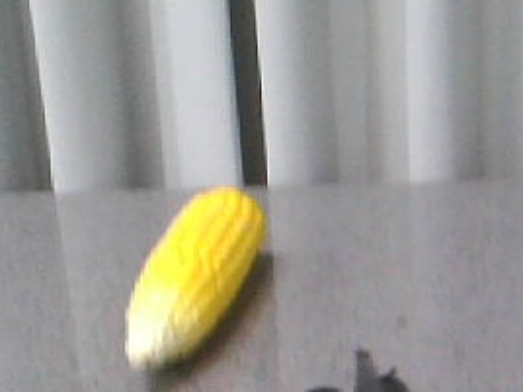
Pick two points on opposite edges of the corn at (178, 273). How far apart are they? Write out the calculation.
True size ≈ 4.7 cm
Edges: (151, 255), (229, 307)
Size in pixels = √((229 − 151)² + (307 − 255)²) = 94 px
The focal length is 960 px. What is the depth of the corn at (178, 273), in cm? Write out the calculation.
Depth = focal length × true size / size in pixels = 960 × 4.7 / 94 = 48.0 cm
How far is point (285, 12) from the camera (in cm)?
72.7
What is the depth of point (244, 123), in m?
0.768
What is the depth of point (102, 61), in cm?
76.5
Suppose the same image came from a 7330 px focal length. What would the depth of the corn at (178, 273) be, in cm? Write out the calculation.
Depth = focal length × true size / size in pixels = 7330 × 4.7 / 94 = 366.5 cm
